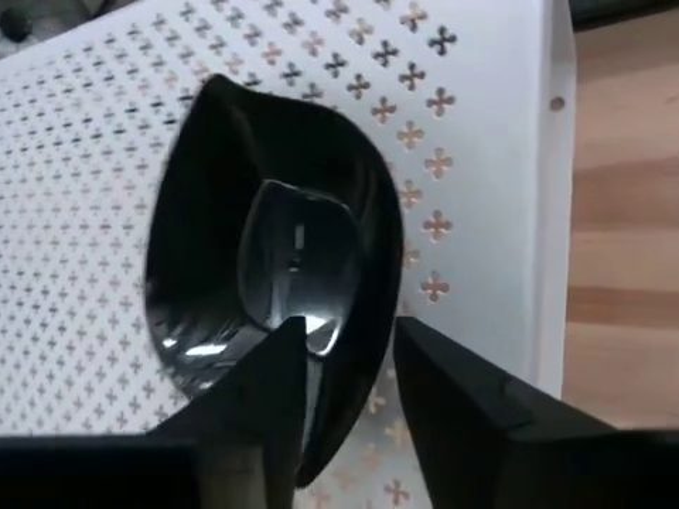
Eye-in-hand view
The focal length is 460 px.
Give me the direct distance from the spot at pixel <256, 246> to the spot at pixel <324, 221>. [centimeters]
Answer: approx. 2.3 centimeters
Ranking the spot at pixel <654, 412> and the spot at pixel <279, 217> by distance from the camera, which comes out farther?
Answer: the spot at pixel <654, 412>
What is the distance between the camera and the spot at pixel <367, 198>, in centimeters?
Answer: approx. 12.0 centimeters
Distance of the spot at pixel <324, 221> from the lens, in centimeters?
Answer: approx. 12.5 centimeters
